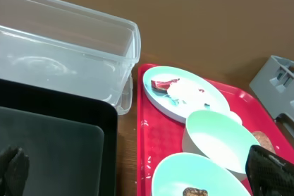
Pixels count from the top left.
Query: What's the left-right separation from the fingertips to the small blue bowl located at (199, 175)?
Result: For the small blue bowl located at (199, 175): 3.0 in to the right.
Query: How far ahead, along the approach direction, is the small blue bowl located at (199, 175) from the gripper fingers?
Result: Close to 5.0 in.
